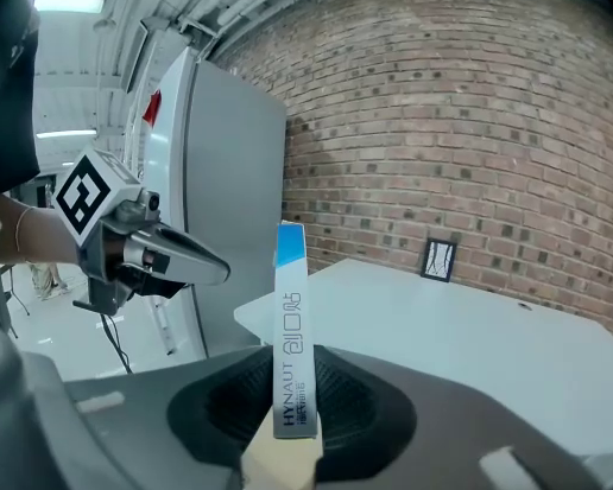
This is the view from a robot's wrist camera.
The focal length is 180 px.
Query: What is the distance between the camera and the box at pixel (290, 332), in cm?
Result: 9.8 centimetres
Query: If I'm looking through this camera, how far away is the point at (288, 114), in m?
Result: 0.908 metres
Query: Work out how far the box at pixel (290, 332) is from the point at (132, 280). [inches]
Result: 7.4 inches
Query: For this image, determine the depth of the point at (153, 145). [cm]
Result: 54.0 centimetres
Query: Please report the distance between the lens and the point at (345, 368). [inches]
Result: 2.9 inches
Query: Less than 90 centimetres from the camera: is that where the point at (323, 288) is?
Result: yes
